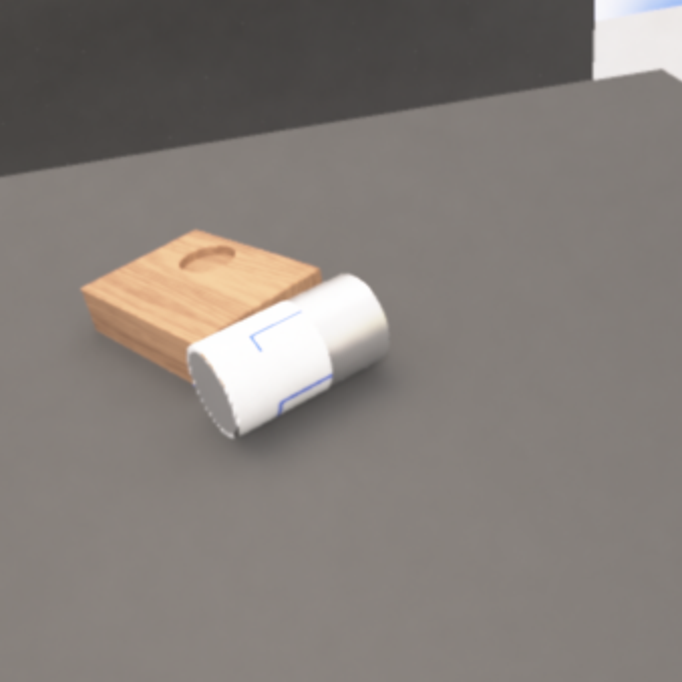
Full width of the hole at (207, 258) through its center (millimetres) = 25
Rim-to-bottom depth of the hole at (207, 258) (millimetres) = 4
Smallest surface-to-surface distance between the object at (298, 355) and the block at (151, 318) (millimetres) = 8
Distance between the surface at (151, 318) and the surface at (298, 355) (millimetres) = 72
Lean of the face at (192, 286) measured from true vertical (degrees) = 90
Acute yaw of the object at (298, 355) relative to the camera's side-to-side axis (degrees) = 36
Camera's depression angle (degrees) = 32
